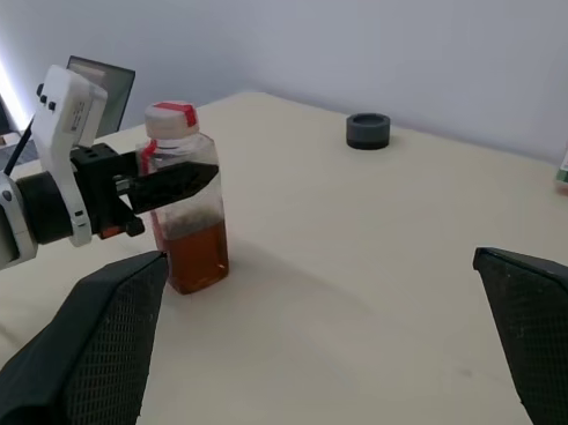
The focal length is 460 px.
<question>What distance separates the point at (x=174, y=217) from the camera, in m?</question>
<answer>It's about 0.351 meters away.</answer>
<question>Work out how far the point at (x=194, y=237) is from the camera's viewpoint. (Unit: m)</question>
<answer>Its depth is about 0.367 meters.</answer>
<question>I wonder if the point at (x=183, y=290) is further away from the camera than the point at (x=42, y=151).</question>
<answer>yep</answer>
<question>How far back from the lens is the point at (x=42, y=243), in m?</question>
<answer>Somewhere near 0.313 meters.</answer>
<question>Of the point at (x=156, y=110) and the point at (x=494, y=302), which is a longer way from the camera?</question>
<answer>The point at (x=156, y=110), it's more distant.</answer>
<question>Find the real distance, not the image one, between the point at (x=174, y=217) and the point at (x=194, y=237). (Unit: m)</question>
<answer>Approximately 0.026 meters.</answer>
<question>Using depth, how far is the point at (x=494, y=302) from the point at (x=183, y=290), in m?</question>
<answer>It's about 0.335 meters.</answer>
